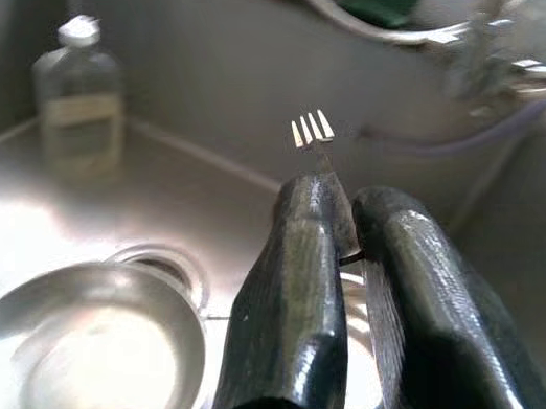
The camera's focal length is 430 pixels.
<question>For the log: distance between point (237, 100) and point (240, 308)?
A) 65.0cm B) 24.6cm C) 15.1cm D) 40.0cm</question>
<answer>D</answer>
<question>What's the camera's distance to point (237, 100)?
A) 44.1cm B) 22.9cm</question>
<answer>A</answer>
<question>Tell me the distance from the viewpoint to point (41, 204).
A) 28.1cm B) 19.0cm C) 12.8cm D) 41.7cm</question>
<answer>D</answer>
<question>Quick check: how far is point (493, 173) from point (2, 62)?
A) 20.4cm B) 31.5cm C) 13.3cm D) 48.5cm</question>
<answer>D</answer>
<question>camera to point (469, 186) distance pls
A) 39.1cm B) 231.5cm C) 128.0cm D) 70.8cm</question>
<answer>A</answer>
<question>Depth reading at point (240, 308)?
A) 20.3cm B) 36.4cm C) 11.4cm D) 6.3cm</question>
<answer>D</answer>
